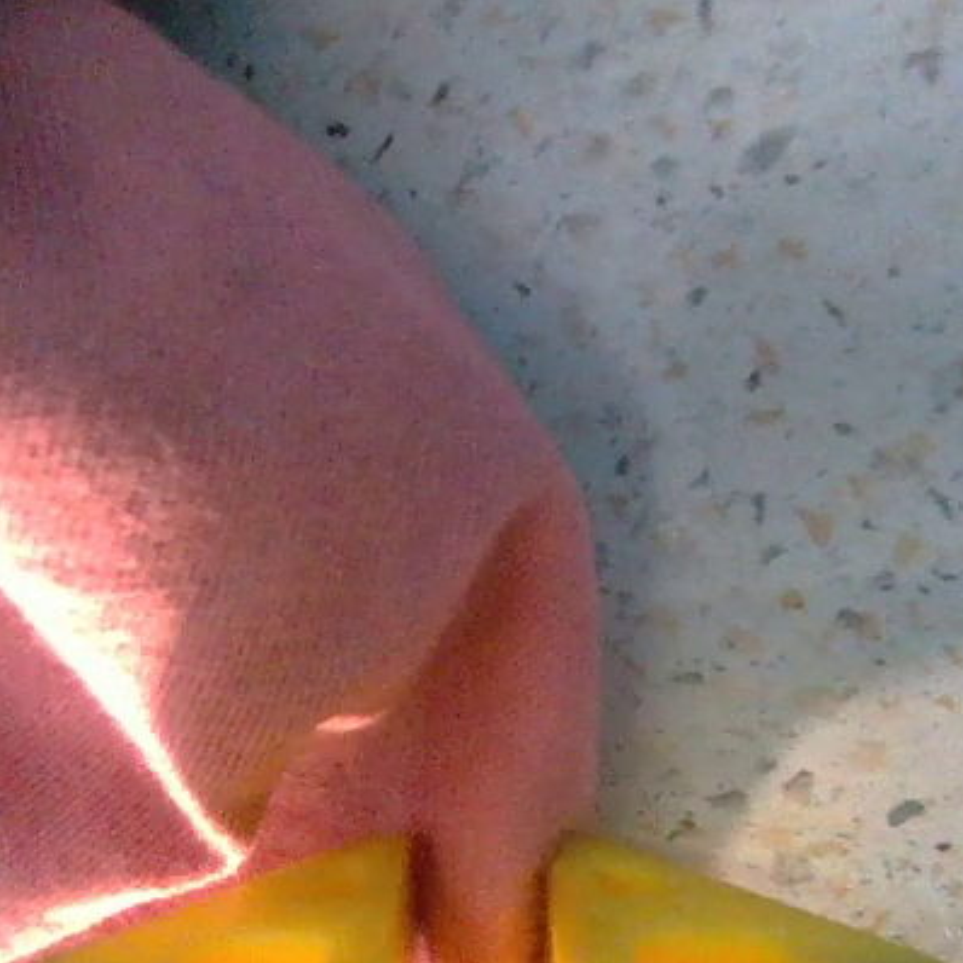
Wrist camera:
The gap between the jaw tips and the pink cloth seen at <49, 545> is about 5.1 cm.
